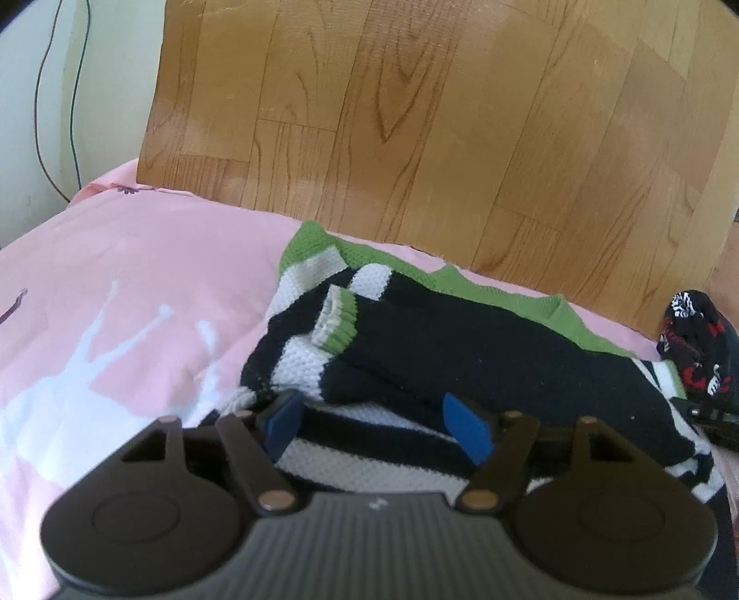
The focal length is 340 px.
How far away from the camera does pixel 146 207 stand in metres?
0.274

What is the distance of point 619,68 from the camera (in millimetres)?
209

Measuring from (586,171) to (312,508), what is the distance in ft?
1.215

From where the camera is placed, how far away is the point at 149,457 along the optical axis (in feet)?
0.235

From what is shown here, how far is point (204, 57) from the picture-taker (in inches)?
9.87

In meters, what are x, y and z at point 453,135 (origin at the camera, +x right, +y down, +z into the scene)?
(0.073, -0.171, 0.290)

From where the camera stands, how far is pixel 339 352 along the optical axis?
0.517ft

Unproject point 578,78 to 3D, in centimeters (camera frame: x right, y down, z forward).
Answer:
(19.5, -22.8, 22.9)

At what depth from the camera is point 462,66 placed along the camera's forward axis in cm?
24.7

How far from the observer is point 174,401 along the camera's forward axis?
0.447ft

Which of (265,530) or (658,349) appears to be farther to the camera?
(658,349)

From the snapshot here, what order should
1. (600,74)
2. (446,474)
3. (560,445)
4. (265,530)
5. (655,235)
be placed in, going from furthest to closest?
1. (655,235)
2. (600,74)
3. (446,474)
4. (560,445)
5. (265,530)

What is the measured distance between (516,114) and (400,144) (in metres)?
0.119

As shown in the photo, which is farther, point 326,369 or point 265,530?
point 326,369

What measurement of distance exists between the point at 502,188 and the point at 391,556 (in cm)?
33.7

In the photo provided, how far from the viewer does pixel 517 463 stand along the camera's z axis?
6.8cm

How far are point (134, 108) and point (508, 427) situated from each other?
0.476m

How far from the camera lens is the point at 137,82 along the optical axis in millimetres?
261

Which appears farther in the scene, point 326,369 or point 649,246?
point 649,246

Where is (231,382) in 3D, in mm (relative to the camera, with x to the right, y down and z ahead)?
(-71, 33, 155)

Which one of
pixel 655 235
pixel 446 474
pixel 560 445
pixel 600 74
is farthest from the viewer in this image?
pixel 655 235

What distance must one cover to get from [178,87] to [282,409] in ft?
1.242

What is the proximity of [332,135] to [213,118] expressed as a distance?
137 mm
